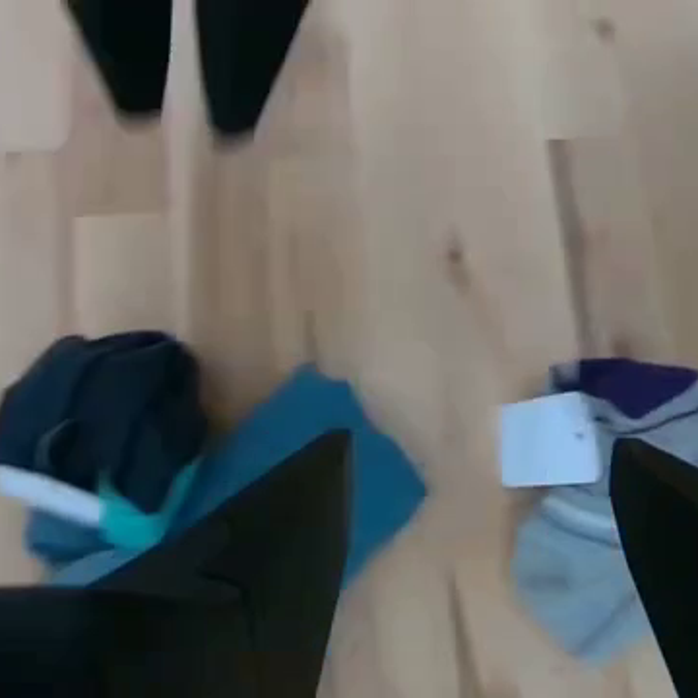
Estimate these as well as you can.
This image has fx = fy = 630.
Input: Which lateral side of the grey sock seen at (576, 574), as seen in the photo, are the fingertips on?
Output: left
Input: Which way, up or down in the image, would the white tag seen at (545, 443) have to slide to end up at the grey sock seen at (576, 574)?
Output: down
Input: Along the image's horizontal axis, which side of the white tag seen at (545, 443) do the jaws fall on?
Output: left
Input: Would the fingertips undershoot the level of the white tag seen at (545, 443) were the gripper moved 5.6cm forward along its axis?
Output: yes
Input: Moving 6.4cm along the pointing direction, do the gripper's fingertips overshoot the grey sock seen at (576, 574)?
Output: no
